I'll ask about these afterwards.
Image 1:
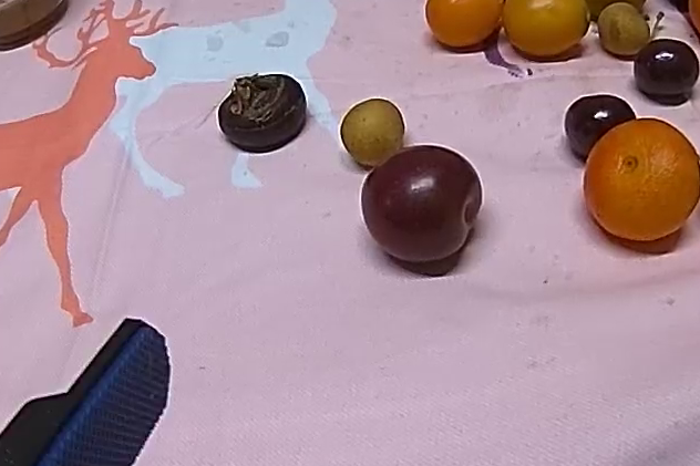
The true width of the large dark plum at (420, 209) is 4.0 centimetres.
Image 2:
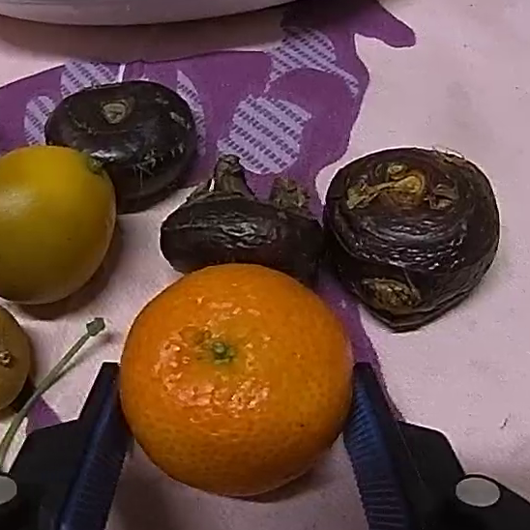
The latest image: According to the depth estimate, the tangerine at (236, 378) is 9.8 centimetres from the camera.
